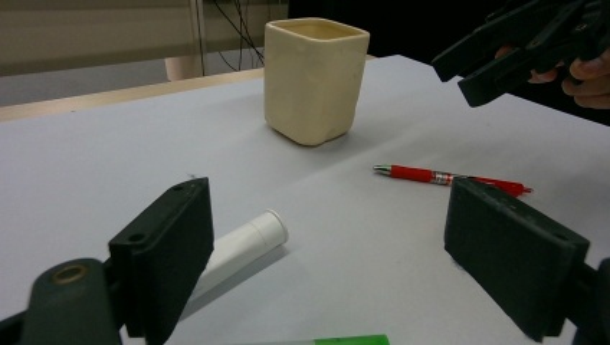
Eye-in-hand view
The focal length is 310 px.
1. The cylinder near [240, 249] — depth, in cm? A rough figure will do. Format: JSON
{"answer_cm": 20}
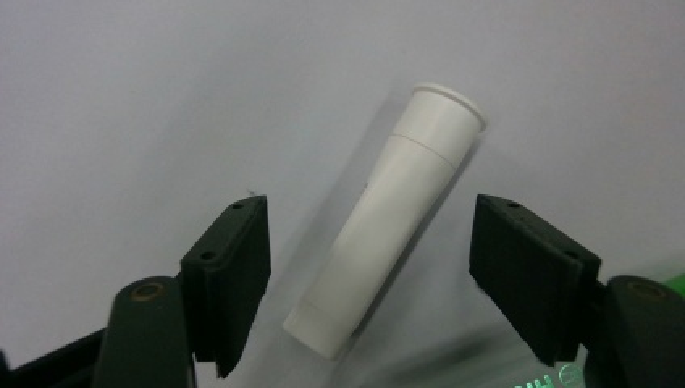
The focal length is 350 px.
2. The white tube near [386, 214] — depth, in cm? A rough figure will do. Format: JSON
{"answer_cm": 11}
